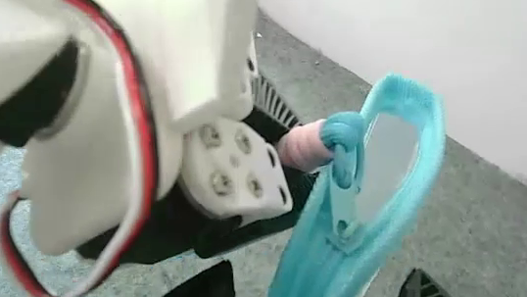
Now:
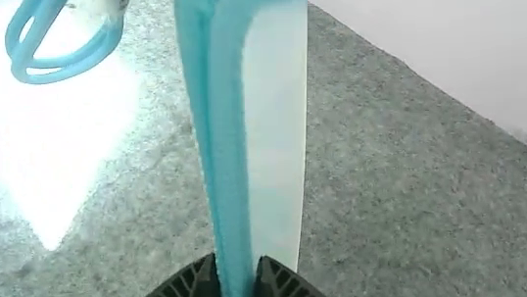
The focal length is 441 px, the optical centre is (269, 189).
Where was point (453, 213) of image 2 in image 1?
[462, 239]
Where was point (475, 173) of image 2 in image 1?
[481, 207]
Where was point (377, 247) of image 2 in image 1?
[397, 263]
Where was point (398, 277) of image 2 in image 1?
hidden
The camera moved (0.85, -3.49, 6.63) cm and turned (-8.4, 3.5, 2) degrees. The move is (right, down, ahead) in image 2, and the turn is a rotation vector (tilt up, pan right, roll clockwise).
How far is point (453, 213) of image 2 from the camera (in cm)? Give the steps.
Match in image 1: (462, 239)
Lens distortion: small
Without the rotation = (462, 239) rotated by (8.4, -3.5, -2) degrees = (430, 168)
Shift in y = 168 - 213 = -45 px
Pixels from centre = 168 - 189 = -21 px
Depth = (focal length * move down - pixels from centre * move ahead) / shift = (441 * (-3.49) - (-21) * 6.63) / (-45) = (-1539.09 - (-139.23)) / (-45) = -1399.86 / (-45) = 31.1 cm
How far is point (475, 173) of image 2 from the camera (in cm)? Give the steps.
Match in image 1: (481, 207)
Lens distortion: small
Without the rotation = (481, 207) rotated by (8.4, -3.5, -2) degrees = (449, 136)
Shift in y = 136 - 173 = -37 px
Pixels from centre = 136 - 189 = -53 px
Depth = (focal length * move down - pixels from centre * move ahead) / shift = (441 * (-3.49) - (-53) * 6.63) / (-37) = (-1539.09 - (-351.39)) / (-37) = -1187.7 / (-37) = 32.1 cm
